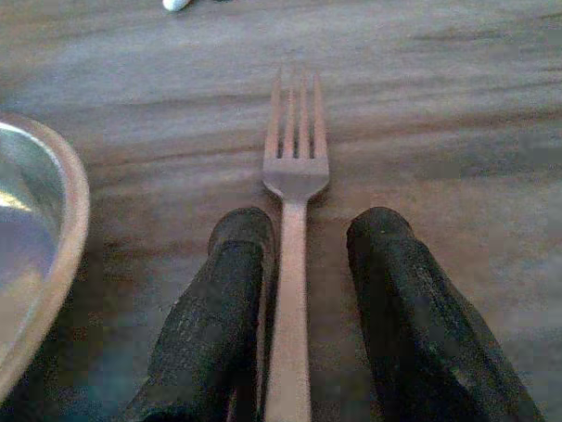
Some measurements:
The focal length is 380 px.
The camera is separated from the surface at (x=496, y=205) by 11.5cm.
Looking at the surface at (x=262, y=353) and the surface at (x=281, y=123), what sits nearer the lens is the surface at (x=262, y=353).
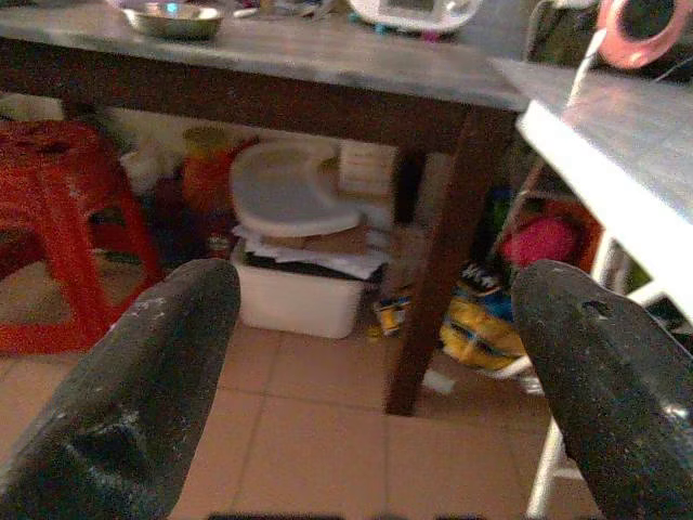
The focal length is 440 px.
The camera is separated from the surface at (x=183, y=310) by 7.4cm.
Looking at the surface at (x=417, y=403) and the long wooden table at (x=292, y=66), what sits nearer the lens is the long wooden table at (x=292, y=66).
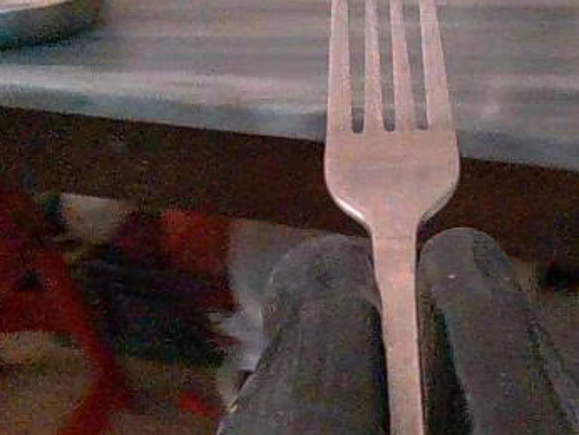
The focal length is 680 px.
The camera is separated from the metal fork at (x=390, y=171) by 11.9cm.
Looking at the surface at (x=34, y=255) and the surface at (x=44, y=131), what sits nearer the lens is the surface at (x=44, y=131).
